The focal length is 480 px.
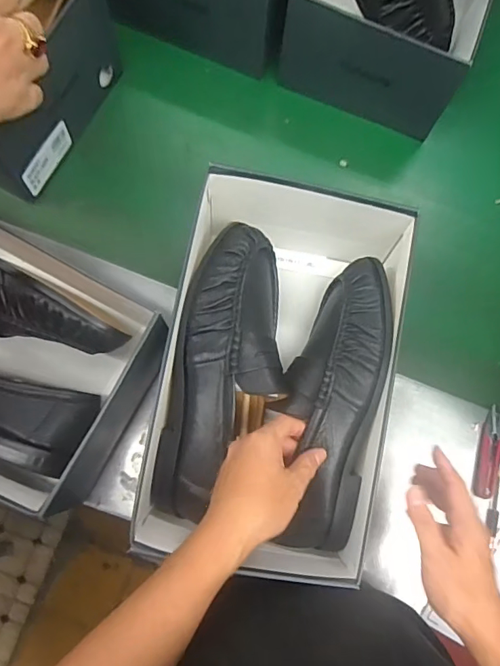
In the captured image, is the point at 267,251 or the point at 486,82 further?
the point at 486,82

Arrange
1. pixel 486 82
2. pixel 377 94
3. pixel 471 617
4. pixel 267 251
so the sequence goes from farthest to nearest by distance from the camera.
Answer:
1. pixel 486 82
2. pixel 377 94
3. pixel 267 251
4. pixel 471 617

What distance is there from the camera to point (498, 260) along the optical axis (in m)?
0.586

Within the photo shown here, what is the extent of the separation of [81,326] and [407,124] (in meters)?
0.453

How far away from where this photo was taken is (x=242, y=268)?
0.446 metres

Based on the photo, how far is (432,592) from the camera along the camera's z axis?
13.17 inches

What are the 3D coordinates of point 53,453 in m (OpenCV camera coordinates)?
(-0.179, 0.113, 0.436)

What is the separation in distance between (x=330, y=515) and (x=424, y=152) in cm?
46.2

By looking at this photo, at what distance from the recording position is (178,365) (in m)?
0.436

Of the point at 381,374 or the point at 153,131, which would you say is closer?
the point at 381,374

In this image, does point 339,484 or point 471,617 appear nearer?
point 471,617

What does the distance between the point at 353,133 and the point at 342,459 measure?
1.347ft

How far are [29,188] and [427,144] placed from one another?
0.465 m

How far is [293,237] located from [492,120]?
1.045 feet

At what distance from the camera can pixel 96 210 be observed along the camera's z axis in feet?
1.877

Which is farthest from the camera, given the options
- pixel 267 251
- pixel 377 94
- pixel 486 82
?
pixel 486 82

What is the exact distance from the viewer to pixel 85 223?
566 mm

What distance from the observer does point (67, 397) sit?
46.3 cm

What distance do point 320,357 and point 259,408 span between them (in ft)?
0.281

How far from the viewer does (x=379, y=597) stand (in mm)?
364

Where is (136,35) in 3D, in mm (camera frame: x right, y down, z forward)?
(-126, -329, 613)

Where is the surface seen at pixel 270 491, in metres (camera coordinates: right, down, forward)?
(0.016, 0.120, 0.345)

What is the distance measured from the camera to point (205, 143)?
0.598m
